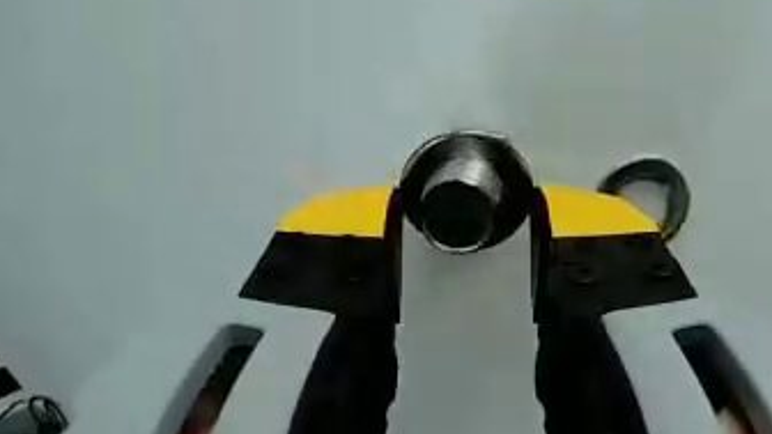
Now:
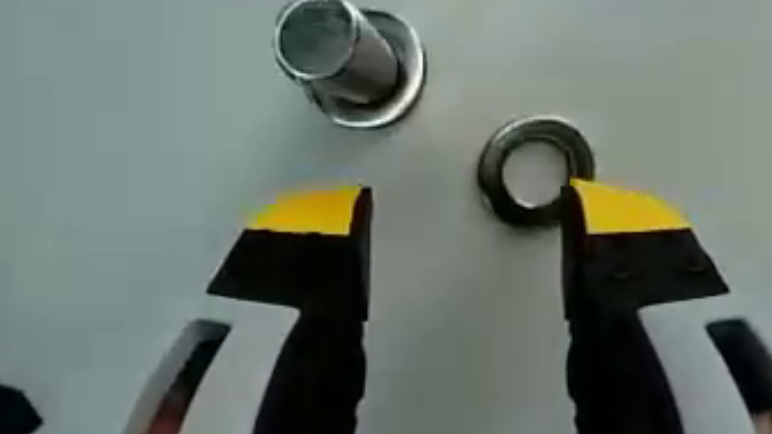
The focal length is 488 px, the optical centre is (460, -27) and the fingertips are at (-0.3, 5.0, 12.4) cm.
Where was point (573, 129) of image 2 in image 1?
[670, 166]
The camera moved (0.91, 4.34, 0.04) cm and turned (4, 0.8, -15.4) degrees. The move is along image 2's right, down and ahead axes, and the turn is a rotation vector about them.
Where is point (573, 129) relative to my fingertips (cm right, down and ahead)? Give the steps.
Same point in image 1: (670, 166)
Lens distortion: too large to triangulate
Depth ≈ 14.5 cm
Right of the camera ≈ 3.5 cm
Down from the camera ≈ 4.9 cm
From the fingertips = (right, down, depth) - fingertips = (3.5, 4.9, 14.5) - (-0.3, 5.0, 12.4) = (3.8, -0.1, 2.1) cm
If I closed now, would that point be between the fingertips? no
